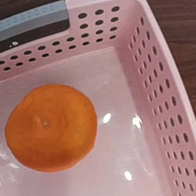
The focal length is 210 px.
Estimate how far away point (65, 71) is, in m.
0.223
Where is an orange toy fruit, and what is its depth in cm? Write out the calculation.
Position in the image: (50, 127)
Opposite edges: (19, 162), (85, 96)
Size in the image = √((85 − 19)² + (162 − 96)²) = 93 px
Real size ≈ 7.8 cm
Depth = focal length × real size ÷ size in the image = 210 × 7.8 ÷ 93 = 17.6 cm
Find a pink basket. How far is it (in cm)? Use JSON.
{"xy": [158, 117], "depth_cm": 19.8}
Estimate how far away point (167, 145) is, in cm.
19.5
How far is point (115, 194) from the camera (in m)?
0.214
